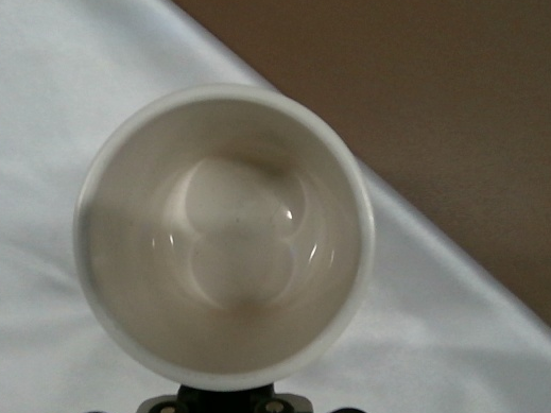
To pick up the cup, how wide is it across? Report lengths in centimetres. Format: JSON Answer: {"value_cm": 9.6}
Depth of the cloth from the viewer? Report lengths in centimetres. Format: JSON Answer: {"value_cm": 26.8}
